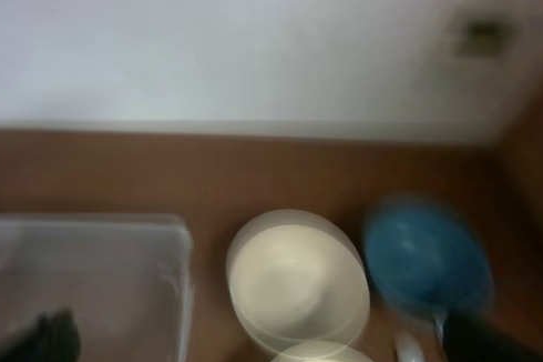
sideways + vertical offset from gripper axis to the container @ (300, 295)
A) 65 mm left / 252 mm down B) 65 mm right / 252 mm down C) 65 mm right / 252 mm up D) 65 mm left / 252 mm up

B

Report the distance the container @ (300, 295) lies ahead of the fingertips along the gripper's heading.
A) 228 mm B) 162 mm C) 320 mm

C

